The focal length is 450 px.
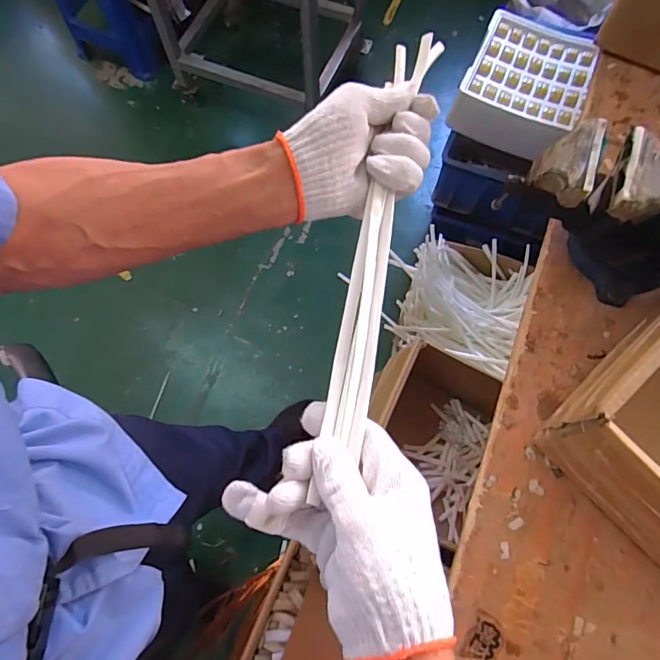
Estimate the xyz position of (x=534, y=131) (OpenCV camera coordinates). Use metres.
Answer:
(0.503, -0.487, 1.123)

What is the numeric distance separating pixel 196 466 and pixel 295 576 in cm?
31.0

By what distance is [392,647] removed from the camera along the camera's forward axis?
23.0 cm

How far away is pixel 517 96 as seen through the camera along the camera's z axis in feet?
3.656

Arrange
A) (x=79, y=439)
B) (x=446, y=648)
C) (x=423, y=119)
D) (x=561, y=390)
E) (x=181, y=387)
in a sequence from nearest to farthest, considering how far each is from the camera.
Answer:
(x=446, y=648)
(x=423, y=119)
(x=79, y=439)
(x=561, y=390)
(x=181, y=387)

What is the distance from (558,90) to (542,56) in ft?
0.364

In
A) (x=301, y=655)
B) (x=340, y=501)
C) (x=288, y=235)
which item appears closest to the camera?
(x=340, y=501)

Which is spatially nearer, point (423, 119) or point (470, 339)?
point (423, 119)

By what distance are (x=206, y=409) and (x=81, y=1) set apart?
154.0 centimetres

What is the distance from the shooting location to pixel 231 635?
3.633 feet

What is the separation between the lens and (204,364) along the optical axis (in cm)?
139.5

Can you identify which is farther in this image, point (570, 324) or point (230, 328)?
point (230, 328)

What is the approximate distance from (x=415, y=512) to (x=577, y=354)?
446mm

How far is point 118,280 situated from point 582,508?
1.454 meters

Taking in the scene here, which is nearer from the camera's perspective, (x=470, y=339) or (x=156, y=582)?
(x=156, y=582)

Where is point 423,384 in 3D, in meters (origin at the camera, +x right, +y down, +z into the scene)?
(0.213, 0.125, 1.024)

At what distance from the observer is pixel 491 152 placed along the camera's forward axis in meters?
1.245

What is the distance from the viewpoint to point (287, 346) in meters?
1.415

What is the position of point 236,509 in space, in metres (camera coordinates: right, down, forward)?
(-0.064, 0.122, 0.303)

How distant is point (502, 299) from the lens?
3.723 feet

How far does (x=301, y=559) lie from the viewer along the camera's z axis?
879mm

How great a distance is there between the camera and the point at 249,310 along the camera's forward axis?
1457 millimetres

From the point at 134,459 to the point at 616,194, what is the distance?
628mm
